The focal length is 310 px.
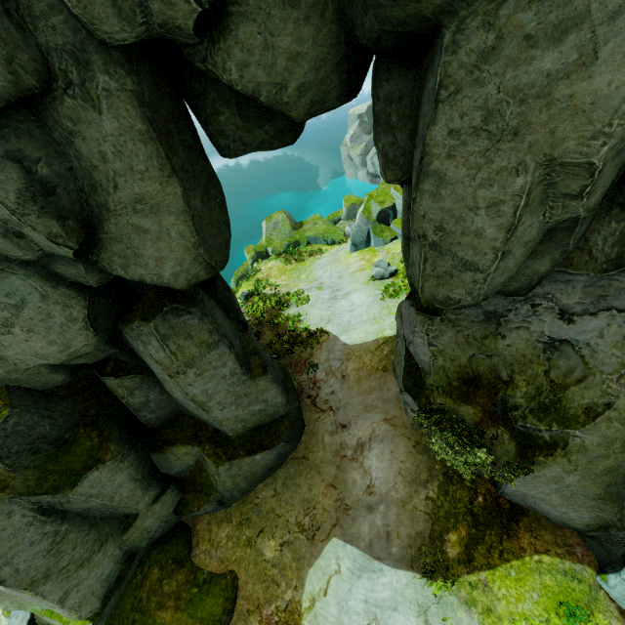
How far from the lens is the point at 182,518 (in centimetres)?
1089

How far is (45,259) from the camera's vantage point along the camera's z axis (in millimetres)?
5547

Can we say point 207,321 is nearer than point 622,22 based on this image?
No

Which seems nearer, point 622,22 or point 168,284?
point 622,22

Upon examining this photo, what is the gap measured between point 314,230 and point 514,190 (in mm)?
22981

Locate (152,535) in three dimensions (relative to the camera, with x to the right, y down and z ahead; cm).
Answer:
(-512, 716, 1002)

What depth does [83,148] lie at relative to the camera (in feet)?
14.2

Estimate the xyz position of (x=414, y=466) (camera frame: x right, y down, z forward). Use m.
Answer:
(2.72, 4.11, 8.34)

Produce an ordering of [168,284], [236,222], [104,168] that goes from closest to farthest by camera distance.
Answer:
[104,168]
[168,284]
[236,222]

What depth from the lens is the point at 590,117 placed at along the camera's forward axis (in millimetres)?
2594

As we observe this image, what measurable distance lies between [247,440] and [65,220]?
7.83 metres

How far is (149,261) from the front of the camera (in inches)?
231

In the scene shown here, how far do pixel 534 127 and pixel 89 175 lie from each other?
559 centimetres

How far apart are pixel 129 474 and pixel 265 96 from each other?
32.4 ft

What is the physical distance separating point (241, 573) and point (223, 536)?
118 cm

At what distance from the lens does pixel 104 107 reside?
398 centimetres

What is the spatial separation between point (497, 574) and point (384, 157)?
9404 mm

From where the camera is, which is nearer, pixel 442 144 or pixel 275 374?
pixel 442 144

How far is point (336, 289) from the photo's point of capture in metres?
16.8

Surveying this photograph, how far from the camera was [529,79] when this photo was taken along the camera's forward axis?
8.66 ft

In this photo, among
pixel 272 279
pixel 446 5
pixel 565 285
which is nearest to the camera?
pixel 446 5

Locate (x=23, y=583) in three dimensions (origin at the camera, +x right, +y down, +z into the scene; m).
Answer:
(-6.91, 6.49, 7.48)

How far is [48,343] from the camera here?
6.41 metres
